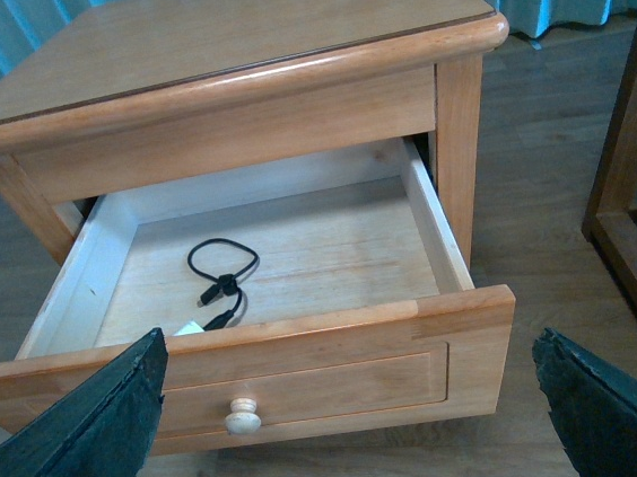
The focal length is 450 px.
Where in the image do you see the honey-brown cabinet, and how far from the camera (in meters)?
(226, 41), 0.417 meters

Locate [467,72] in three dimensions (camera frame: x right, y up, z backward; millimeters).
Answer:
(124, 139, -378)

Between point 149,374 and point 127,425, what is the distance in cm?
1.1

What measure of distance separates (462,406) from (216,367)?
189mm

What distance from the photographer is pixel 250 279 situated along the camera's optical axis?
1.516 feet

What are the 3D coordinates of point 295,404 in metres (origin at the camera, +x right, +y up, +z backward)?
(-0.017, -0.120, -0.323)

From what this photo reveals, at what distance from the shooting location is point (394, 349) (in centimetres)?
28.7

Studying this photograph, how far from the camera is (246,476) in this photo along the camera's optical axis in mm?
612

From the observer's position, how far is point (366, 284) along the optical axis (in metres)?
0.423

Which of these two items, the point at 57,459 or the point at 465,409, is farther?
the point at 465,409

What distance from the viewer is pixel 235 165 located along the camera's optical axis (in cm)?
42.0

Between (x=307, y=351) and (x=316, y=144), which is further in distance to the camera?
(x=316, y=144)

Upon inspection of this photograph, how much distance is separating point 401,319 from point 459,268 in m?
0.086

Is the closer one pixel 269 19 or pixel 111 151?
pixel 111 151

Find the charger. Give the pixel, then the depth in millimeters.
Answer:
(220,279), 448 millimeters

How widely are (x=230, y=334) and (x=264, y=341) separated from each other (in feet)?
0.075

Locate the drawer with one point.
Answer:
(395, 368)

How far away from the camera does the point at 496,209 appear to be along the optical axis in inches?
35.47

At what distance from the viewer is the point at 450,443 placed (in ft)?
1.955

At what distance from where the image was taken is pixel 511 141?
1054 mm
